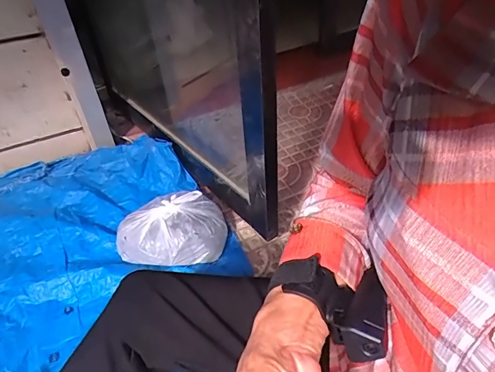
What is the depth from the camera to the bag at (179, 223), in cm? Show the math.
Edge pixels: (115, 240), (227, 226)
True size across the line of sight ~ 29.2 cm
Apparent size = sqrt((227 - 115)**2 + (240 - 226)**2) = 113 px
Focal length ~ 390 px
Depth = focal length * true size / apparent size = 390 * 29.2 / 113 = 100.8 cm
